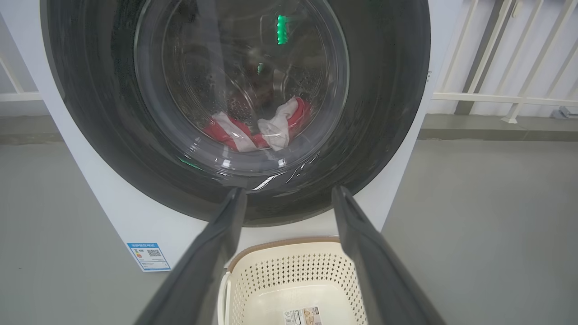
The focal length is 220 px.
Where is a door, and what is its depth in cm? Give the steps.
Pixel: (383, 113)
Opposite edges: (70, 113), (416, 113)
Span in pixels = 416 − 70 = 346 px
Actual span ≈ 47.1 cm
Depth = focal length × actual span / span in pixels = 220 × 47.1 / 346 = 29.9 cm
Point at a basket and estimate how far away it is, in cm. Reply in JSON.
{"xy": [289, 280], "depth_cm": 52.5}
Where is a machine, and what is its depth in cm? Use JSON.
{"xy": [135, 216], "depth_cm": 44.0}
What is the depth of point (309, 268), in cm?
52.3
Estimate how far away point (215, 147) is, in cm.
43.4
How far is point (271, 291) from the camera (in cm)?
51.7
